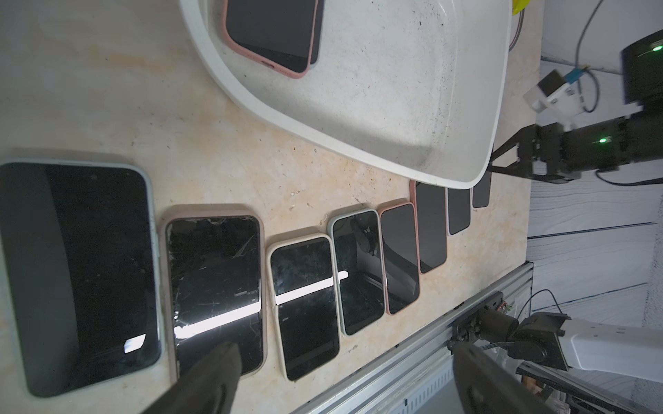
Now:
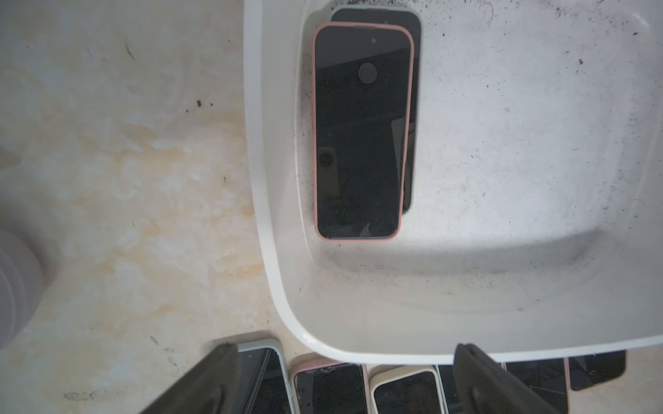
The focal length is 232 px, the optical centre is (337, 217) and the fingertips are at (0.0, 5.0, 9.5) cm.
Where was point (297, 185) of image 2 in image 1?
out of view
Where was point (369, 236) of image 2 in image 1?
[281, 67]
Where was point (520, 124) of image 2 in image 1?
[390, 44]
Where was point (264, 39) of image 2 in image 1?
out of view
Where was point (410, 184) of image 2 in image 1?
[318, 42]
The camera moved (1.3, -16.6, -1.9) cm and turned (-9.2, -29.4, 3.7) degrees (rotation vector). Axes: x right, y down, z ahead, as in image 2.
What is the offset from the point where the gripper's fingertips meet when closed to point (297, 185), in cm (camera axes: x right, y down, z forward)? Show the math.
Same point in image 1: out of view, so can't triangulate
Estimated depth ~ 19.1 cm
Right of the camera = (x - centre x) * depth / focal length = (297 - 337) * 19.1 / 232 = -3.3 cm
Down from the camera = (y - centre y) * depth / focal length = (185 - 217) * 19.1 / 232 = -2.6 cm
Offset = (right, down, depth) - fingertips = (-3.3, -2.6, 19.1) - (0.0, 5.0, 9.5) = (-3.3, -7.6, 9.6) cm
Is that point where the fingertips would close? no
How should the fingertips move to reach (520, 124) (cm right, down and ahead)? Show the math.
Same point in image 1: (390, 44)
Lens distortion: small
Without the rotation = (390, 44) rotated by (9.2, 29.4, -3.7) degrees = (555, -110)
Disparity in y = -110 - 124 = -234 px
Pixels from centre = -110 - 217 = -327 px
Depth = (focal length * move down - pixels from centre * move ahead) / disparity = (232 * (-16.6) - (-327) * (-1.9)) / (-234) = (-3851.2 - 621.3) / (-234) = -4472.5 / (-234) = 19.1 cm
Right of the camera ~ 15.0 cm
Down from the camera ~ -7.2 cm
Offset = (right, down, depth) - fingertips = (15.0, -7.2, 19.1) - (0.0, 5.0, 9.5) = (15.0, -12.2, 9.6) cm
Is that point where the fingertips would close? no
